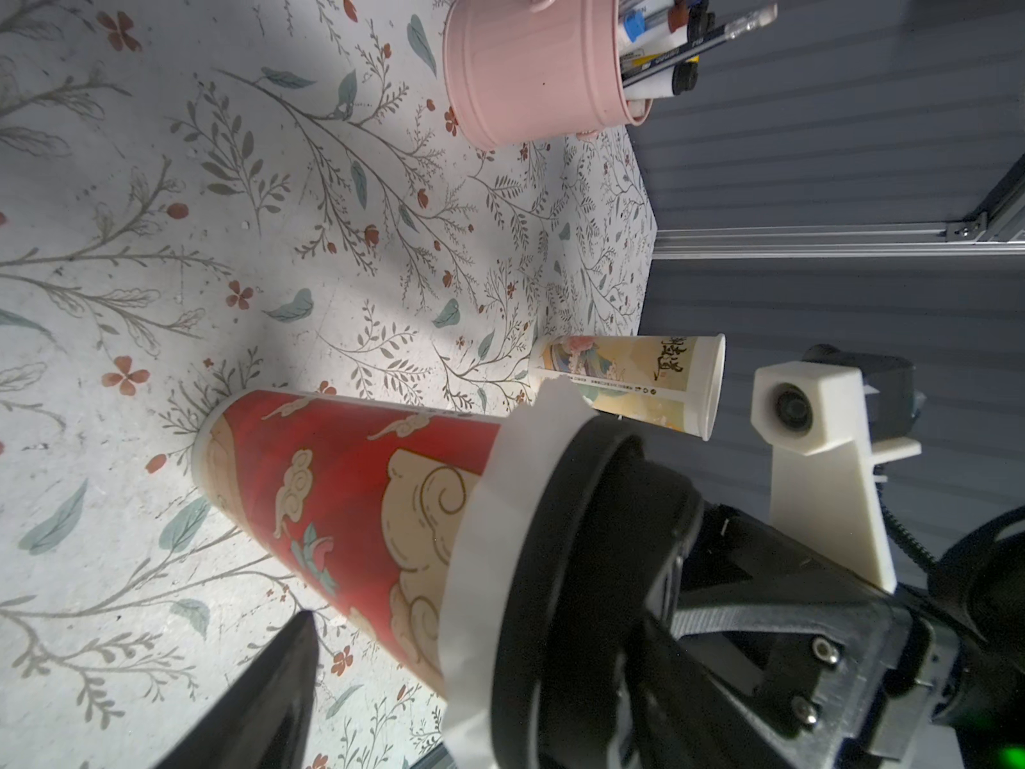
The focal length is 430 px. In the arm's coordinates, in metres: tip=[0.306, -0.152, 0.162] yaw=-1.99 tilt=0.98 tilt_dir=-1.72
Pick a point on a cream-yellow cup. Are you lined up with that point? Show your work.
Cream-yellow cup: at (651, 380)
Going straight down, the gripper lands at: (464, 628)
Offset right in the image ≈ 0.324 m
Offset up in the image ≈ -0.017 m, after correcting for the viewing angle (in raw pixels, the point is above the landing spot)
Image right, in the arm's axes = (cos(yaw), sin(yaw)) = (cos(-1.99), sin(-1.99)) = (-0.407, -0.913)
Image up, in the arm's axes = (-sin(yaw), cos(yaw)) = (0.913, -0.407)
Move = offset right × image right + offset up × image up = 0.324 × (-0.407, -0.913) + (-0.017) × (0.913, -0.407) = (-0.147, -0.289) m
Target = tip + move = (0.306, -0.152) + (-0.147, -0.289) = (0.159, -0.441) m
Distance to move = √((-0.147)² + (-0.289)²) = 0.324 m
Lined up (within 0.02 m)? 0.324 ≥ 0.02, so no
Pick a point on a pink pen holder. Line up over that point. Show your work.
Pink pen holder: at (532, 57)
Going straight down, the gripper lands at: (464, 628)
Offset right in the image ≈ 0.197 m
Offset up in the image ≈ 0.185 m
Image right, in the arm's axes = (cos(yaw), sin(yaw)) = (cos(-1.99), sin(-1.99)) = (-0.407, -0.913)
Image up, in the arm's axes = (-sin(yaw), cos(yaw)) = (0.913, -0.407)
Move = offset right × image right + offset up × image up = 0.197 × (-0.407, -0.913) + 0.185 × (0.913, -0.407) = (0.089, -0.255) m
Target = tip + move = (0.306, -0.152) + (0.089, -0.255) = (0.395, -0.407) m
Distance to move = √(0.089² + (-0.255)²) = 0.270 m
Lined up before moving (within 0.02 m)? 0.270 ≥ 0.02, so no
